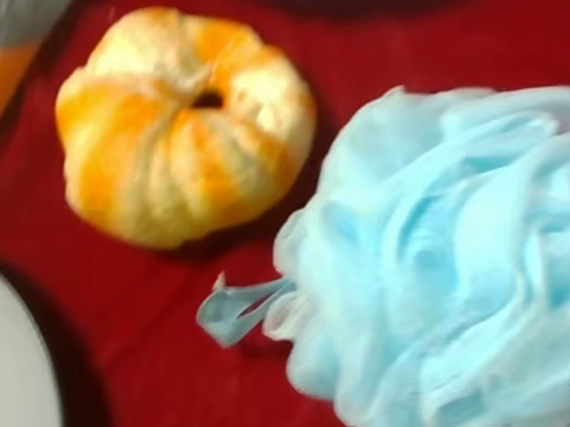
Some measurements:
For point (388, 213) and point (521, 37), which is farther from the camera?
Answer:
point (521, 37)
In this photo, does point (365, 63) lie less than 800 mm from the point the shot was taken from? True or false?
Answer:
true
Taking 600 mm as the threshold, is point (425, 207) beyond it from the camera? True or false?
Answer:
false
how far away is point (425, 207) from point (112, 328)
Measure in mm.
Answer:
184
